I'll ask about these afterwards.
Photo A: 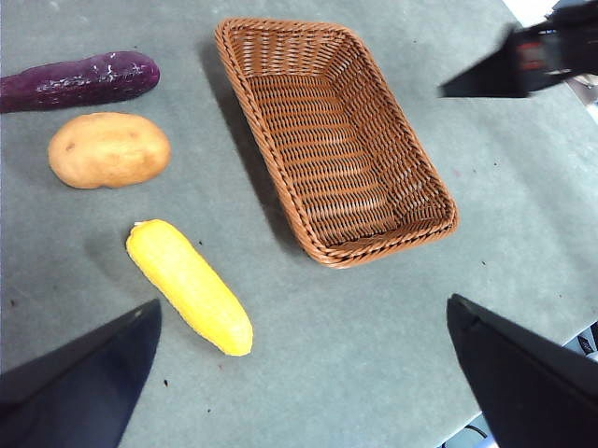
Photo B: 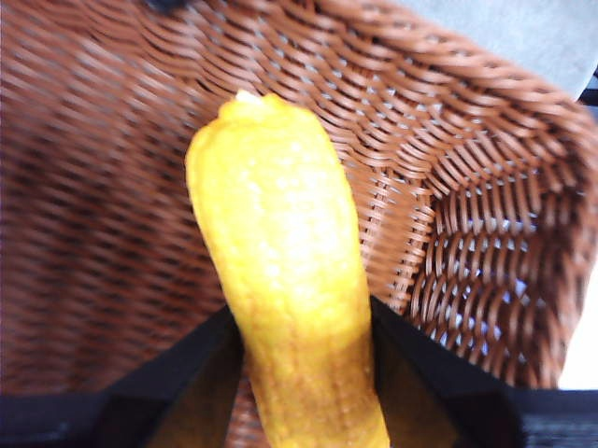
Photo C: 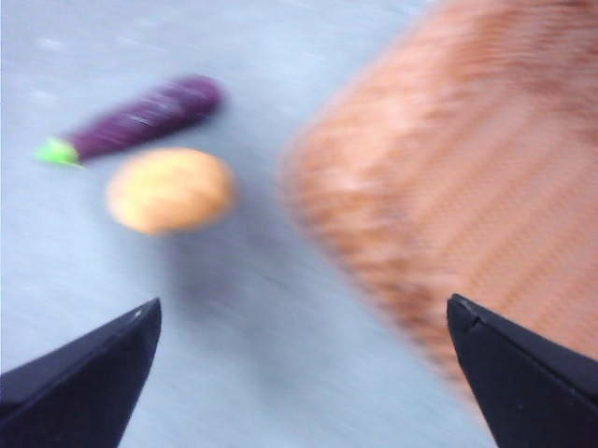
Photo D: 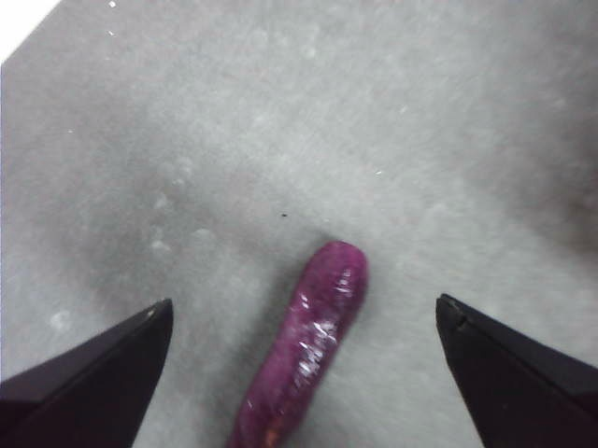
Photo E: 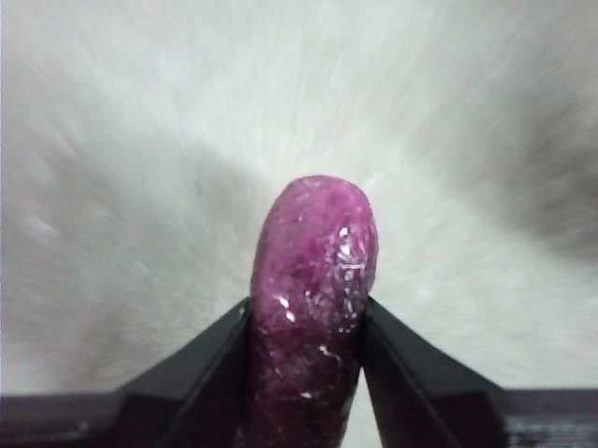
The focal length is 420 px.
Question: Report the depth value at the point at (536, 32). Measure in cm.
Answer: 27.4

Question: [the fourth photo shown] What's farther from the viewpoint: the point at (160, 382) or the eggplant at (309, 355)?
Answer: point at (160, 382)

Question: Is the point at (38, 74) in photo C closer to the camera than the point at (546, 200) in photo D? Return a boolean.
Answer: False

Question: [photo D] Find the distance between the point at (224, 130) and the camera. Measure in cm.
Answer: 32.1

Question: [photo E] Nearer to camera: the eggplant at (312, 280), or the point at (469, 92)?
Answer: eggplant at (312, 280)

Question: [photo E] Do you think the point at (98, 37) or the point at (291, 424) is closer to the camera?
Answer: point at (291, 424)

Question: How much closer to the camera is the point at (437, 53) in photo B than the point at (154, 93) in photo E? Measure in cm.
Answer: 11.1

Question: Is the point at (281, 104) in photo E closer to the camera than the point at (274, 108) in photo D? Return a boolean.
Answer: True

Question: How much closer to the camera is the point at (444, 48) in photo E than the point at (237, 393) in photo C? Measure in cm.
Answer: 4.1

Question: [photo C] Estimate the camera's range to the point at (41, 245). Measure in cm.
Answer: 36.5

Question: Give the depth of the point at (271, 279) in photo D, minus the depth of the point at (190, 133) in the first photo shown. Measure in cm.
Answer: -16.1

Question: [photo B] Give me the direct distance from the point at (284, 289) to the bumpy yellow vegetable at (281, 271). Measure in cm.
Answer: 0.5

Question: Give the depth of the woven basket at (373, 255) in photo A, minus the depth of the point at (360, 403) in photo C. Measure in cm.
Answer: 7.1

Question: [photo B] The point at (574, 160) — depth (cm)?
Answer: 16.9

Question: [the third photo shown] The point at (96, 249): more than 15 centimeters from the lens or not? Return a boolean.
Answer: True

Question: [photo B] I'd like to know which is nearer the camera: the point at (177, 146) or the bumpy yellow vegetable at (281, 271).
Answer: bumpy yellow vegetable at (281, 271)

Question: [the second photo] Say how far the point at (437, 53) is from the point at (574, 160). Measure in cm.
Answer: 7.1

